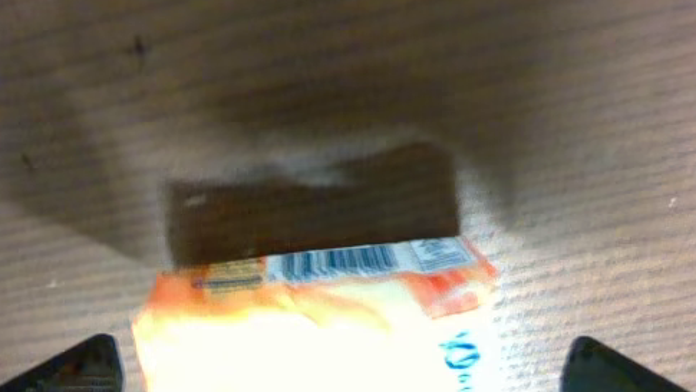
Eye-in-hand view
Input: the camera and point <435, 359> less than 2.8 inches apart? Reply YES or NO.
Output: NO
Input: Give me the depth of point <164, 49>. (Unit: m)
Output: 0.097
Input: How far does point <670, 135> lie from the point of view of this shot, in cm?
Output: 10.9
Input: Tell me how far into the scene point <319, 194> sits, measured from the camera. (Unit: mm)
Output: 110
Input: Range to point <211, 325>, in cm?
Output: 8.6
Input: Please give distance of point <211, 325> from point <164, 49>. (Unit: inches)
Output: 2.3
